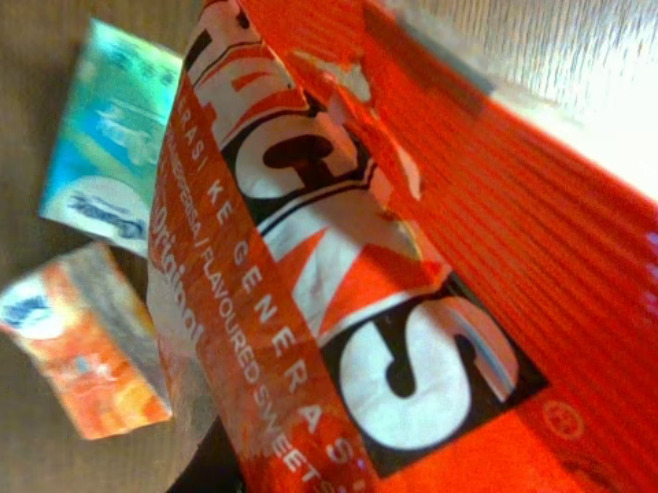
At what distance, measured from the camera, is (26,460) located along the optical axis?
20.8cm

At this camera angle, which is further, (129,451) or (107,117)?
(129,451)

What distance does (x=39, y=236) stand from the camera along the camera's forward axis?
18.7 cm

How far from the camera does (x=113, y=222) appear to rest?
0.533 ft

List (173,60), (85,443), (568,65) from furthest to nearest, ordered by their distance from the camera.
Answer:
(85,443) > (568,65) > (173,60)

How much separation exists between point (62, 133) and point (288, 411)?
0.151 metres

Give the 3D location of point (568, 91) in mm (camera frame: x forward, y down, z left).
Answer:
(181, -62, -95)

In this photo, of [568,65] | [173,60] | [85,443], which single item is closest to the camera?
[173,60]

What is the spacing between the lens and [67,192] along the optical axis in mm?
160

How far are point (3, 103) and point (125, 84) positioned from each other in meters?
0.067

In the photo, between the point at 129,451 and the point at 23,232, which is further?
the point at 129,451

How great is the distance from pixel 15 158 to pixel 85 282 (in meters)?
0.065

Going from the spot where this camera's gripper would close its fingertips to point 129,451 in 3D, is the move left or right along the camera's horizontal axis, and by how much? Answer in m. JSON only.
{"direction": "left", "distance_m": 0.090}

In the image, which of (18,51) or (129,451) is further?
(129,451)

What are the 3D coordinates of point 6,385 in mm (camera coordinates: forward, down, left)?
(200, 66, 152)

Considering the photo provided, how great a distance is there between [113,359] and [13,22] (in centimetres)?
14.1

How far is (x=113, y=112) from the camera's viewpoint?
6.07 inches

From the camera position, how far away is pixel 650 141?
0.187m

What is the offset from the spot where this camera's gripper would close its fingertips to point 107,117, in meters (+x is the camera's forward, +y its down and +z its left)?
(0.060, -0.081, 0.074)

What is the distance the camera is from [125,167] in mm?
158

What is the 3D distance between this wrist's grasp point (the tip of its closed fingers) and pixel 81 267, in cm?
12.0

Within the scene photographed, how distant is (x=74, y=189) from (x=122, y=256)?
34 millimetres

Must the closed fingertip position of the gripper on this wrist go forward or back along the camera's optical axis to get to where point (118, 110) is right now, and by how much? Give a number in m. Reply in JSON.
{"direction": "forward", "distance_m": 0.059}

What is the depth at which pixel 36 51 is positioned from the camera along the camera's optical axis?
17.2cm

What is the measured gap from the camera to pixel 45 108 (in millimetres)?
177

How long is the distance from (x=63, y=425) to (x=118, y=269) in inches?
3.60

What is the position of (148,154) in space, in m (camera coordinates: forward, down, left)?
(0.157, -0.034, 0.065)
